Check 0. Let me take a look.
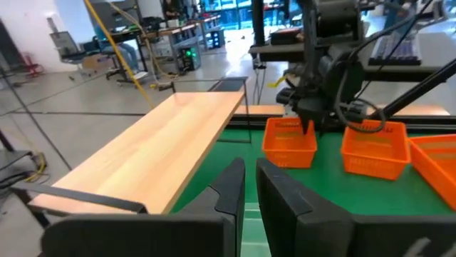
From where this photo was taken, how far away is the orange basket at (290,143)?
59 cm
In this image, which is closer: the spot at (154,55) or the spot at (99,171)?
The spot at (99,171)
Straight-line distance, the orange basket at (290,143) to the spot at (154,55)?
454 cm
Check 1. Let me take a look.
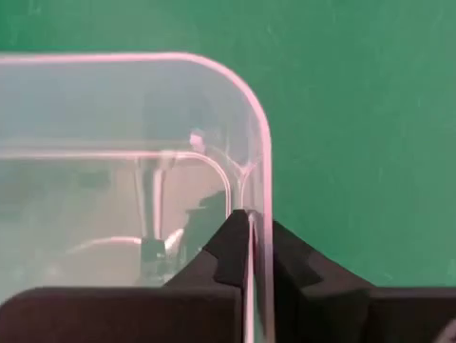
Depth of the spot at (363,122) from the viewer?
17 cm
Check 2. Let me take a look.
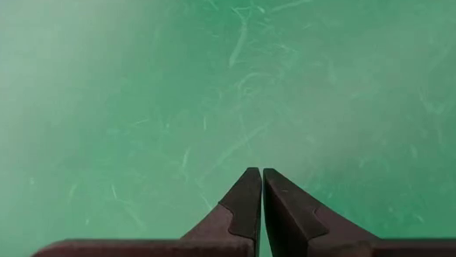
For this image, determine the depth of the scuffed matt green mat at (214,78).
22 cm
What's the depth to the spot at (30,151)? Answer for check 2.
26 cm
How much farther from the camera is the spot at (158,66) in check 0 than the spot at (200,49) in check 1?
435 cm
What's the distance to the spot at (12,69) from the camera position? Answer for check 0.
494 cm
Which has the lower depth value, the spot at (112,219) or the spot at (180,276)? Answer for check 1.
The spot at (180,276)
